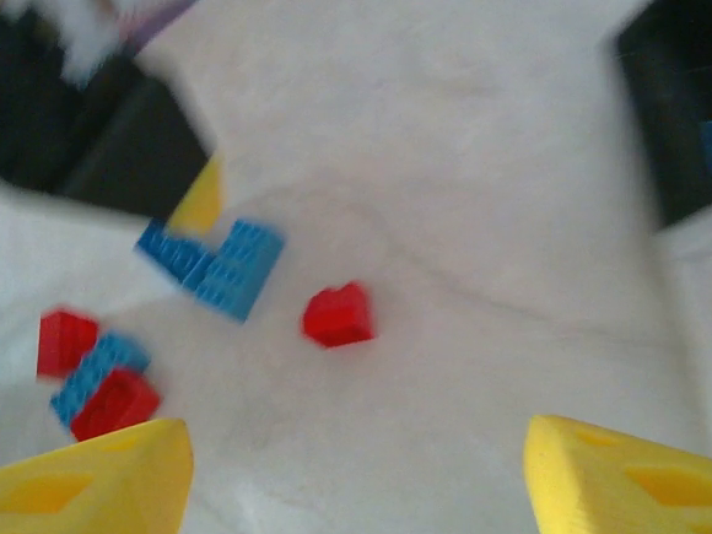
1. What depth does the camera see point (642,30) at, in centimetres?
24.4 cm
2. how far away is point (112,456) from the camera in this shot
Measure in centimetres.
7.4 cm
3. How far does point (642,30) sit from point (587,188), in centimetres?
8.2 cm
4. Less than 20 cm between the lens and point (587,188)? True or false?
False
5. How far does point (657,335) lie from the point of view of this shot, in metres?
0.228 m
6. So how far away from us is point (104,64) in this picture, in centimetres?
15.6 cm
